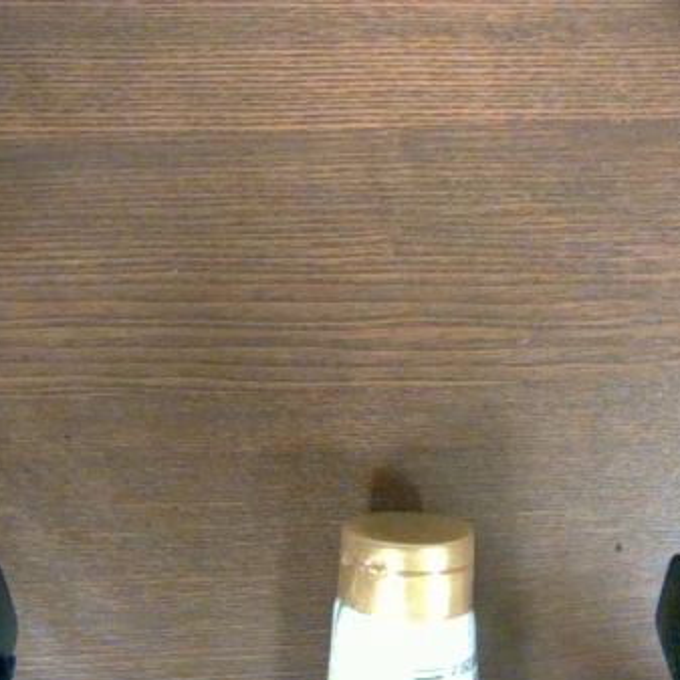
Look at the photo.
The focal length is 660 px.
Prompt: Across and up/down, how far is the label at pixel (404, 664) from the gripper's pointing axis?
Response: It's 0.021 metres right and 0.111 metres down in the gripper's frame.

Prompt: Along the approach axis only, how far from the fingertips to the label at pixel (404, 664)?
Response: That'd be 0.079 metres.

